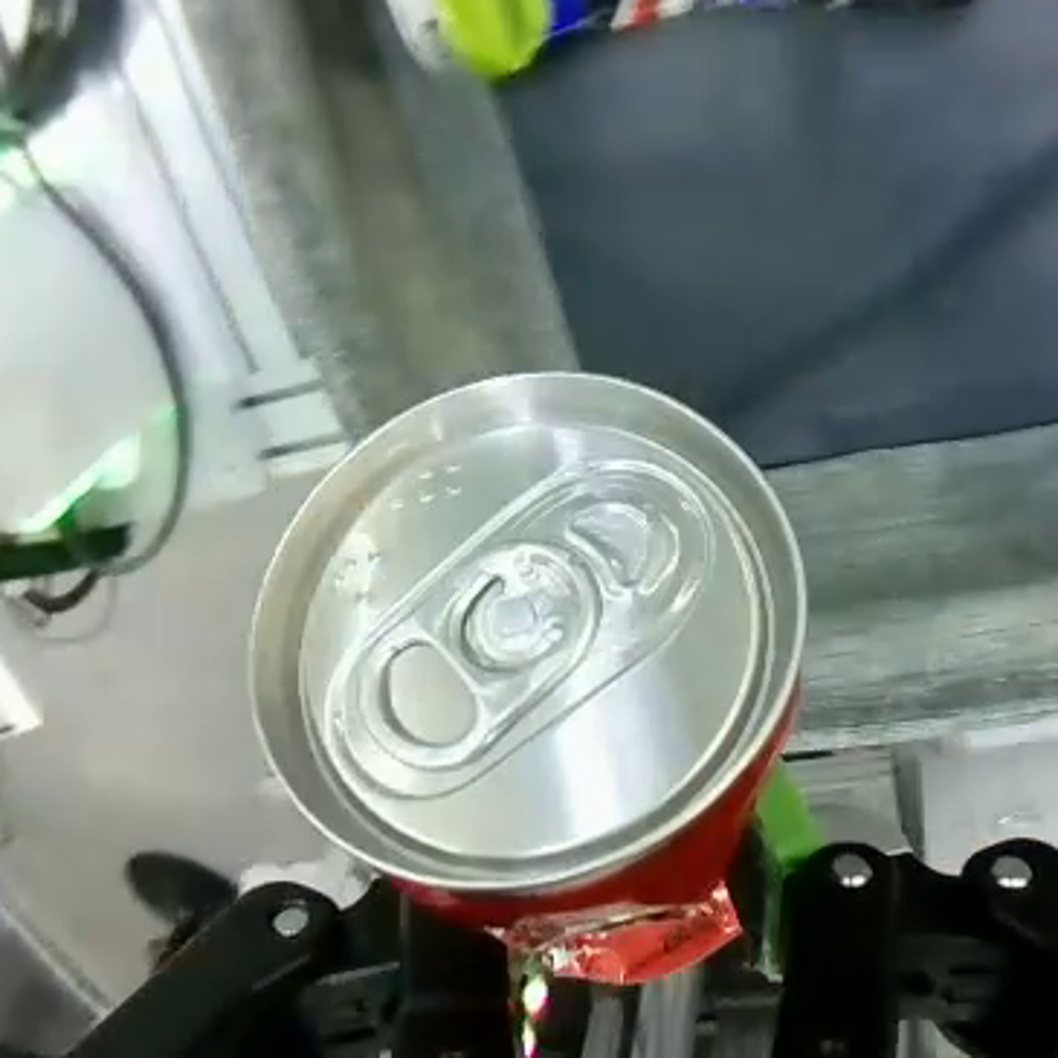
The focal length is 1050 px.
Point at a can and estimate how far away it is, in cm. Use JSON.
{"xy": [531, 615], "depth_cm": 10.1}
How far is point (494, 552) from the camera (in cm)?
10.5
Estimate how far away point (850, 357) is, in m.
0.294
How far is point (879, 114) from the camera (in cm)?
25.4
